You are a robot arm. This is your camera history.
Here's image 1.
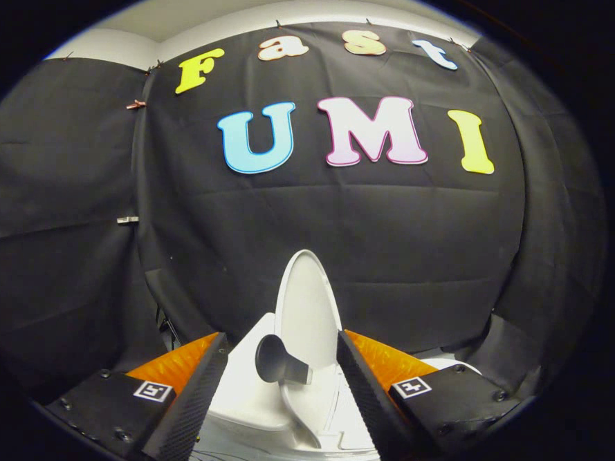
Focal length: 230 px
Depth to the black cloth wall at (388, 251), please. The distance between the camera and the black cloth wall at (388, 251) comes out to 75.1 cm.
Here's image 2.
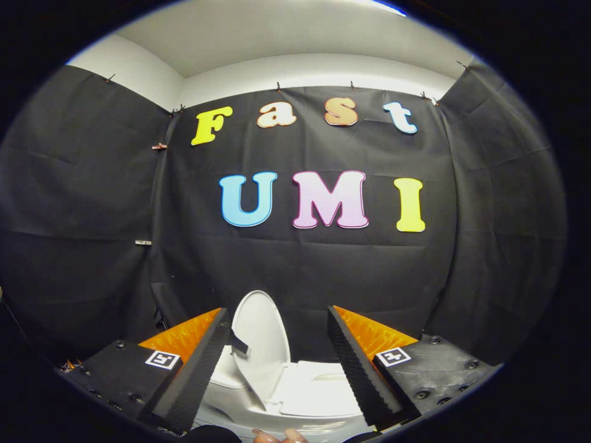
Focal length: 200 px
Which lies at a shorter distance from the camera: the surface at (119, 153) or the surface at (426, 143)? Of the surface at (119, 153) and the surface at (426, 143), nearest the camera position is the surface at (119, 153).
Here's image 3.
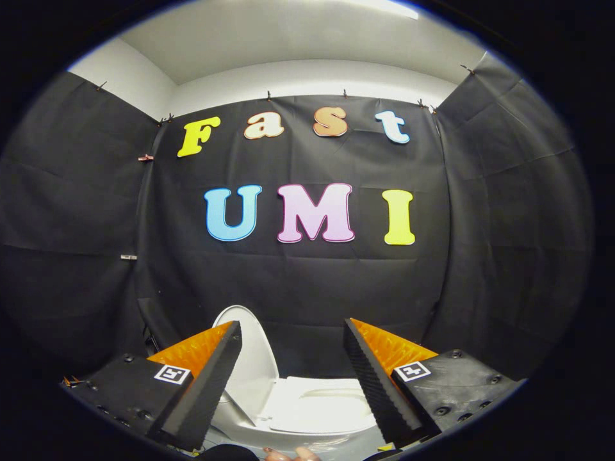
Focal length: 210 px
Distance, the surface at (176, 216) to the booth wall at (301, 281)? The estimated distance from the booth wall at (301, 281) to the surface at (176, 216) is 78.3 cm.
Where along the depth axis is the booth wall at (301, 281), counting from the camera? Along the camera's viewing axis, the booth wall at (301, 281) is 93.0 cm out.
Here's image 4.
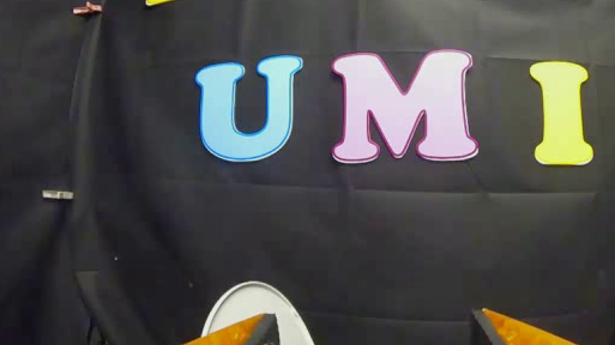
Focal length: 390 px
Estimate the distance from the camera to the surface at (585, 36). The surface at (585, 36) is at a depth of 84.9 cm.
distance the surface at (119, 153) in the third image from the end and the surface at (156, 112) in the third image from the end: Going straight from the surface at (119, 153) in the third image from the end to the surface at (156, 112) in the third image from the end covers 57.6 cm.
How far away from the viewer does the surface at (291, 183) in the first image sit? In camera coordinates, the surface at (291, 183) in the first image has a depth of 76.3 cm.
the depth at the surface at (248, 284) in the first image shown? As far as I can tell, the surface at (248, 284) in the first image shown is 83.9 cm from the camera.
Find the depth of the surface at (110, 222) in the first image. From where the picture was taken, the surface at (110, 222) in the first image is about 68.3 cm away.
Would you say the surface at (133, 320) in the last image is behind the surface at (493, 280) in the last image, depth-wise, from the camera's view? Yes
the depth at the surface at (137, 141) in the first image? The camera is separated from the surface at (137, 141) in the first image by 80.7 cm.
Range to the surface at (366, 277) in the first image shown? The distance between the lens and the surface at (366, 277) in the first image shown is 77.4 cm.
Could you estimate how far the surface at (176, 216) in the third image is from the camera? The distance from the camera to the surface at (176, 216) in the third image is 99.1 cm.
